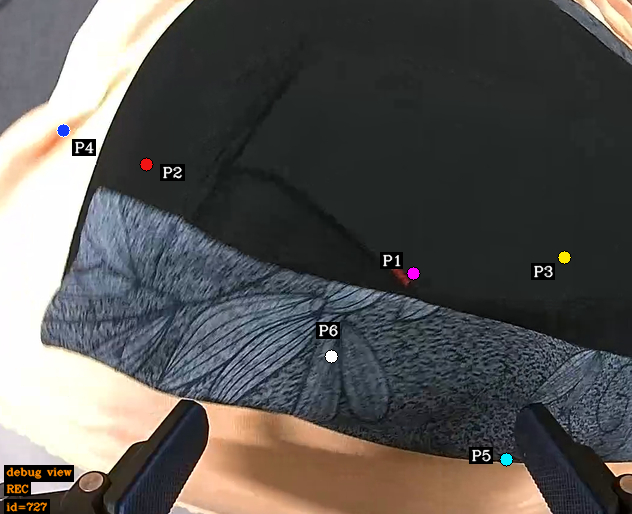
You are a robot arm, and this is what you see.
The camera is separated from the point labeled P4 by 15.8 centimetres.
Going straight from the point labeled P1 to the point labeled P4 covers 19.7 centimetres.
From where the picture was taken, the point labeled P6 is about 13.9 centimetres away.
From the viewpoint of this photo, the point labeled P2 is 14.2 centimetres away.
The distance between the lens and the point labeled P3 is 16.6 centimetres.
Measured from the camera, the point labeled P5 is 14.7 centimetres away.
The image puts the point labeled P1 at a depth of 15.3 centimetres.
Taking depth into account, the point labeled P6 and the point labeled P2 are 11.1 centimetres apart.
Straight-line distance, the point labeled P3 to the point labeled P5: 11.3 centimetres.
